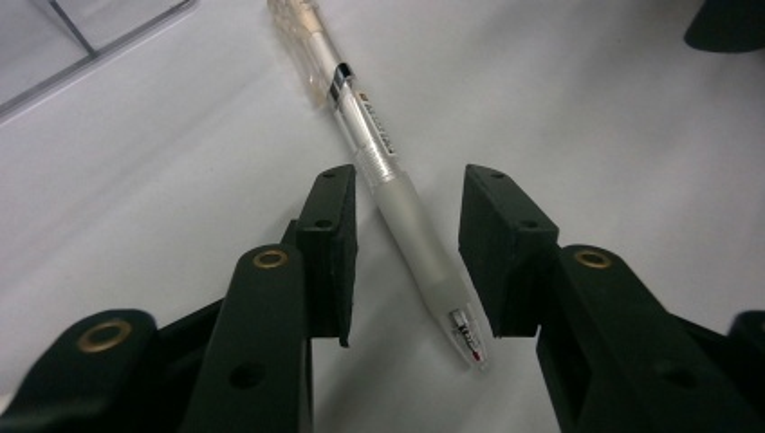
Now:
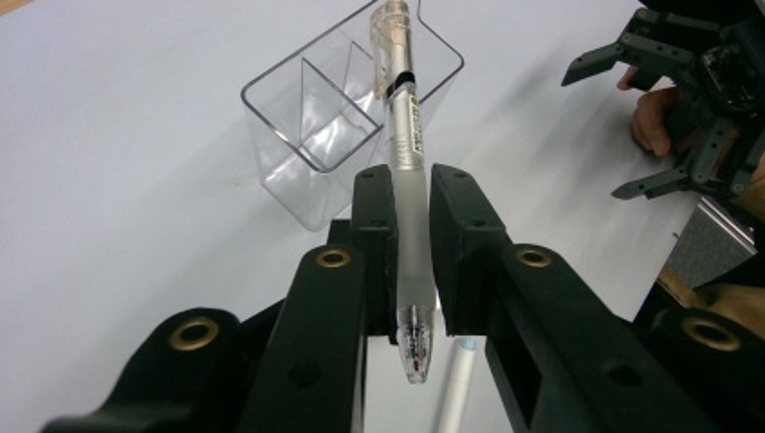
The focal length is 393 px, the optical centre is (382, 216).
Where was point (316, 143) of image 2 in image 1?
out of view
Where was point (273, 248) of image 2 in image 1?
out of view
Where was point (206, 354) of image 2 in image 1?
on the gripper
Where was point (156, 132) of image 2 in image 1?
out of view
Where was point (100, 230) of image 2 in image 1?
out of view
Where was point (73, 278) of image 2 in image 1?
out of view
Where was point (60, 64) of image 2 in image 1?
out of view
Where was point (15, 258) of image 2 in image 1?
out of view
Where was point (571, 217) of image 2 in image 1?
[566, 176]
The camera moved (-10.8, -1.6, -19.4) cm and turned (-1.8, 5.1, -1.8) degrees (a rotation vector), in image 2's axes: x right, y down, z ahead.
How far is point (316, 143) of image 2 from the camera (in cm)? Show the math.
Match in image 1: out of view, so can't triangulate
Depth ≈ 30.3 cm
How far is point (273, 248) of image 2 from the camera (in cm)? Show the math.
Match in image 1: out of view, so can't triangulate
Depth ≈ 27.3 cm
